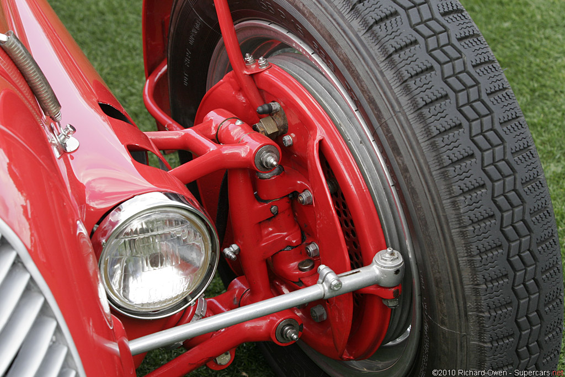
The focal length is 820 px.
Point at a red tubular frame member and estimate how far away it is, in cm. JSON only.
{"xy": [211, 152], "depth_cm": 116.7}
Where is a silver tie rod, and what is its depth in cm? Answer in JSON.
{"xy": [321, 290], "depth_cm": 104.0}
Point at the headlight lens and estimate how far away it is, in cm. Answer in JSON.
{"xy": [156, 255], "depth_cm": 102.5}
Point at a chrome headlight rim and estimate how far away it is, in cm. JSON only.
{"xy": [137, 212], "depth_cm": 98.4}
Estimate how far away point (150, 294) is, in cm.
102.8
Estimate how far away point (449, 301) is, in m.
1.019
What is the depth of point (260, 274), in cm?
122.7
